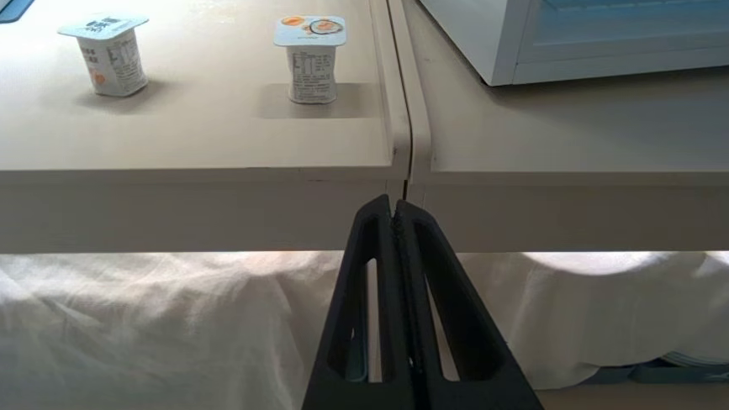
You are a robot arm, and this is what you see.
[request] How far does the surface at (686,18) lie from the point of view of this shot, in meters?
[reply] 0.55
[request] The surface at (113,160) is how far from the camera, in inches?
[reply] 17
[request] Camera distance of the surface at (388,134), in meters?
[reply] 0.45
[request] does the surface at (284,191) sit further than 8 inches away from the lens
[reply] Yes
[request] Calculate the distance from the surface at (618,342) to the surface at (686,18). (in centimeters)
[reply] 44
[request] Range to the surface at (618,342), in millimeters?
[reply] 779
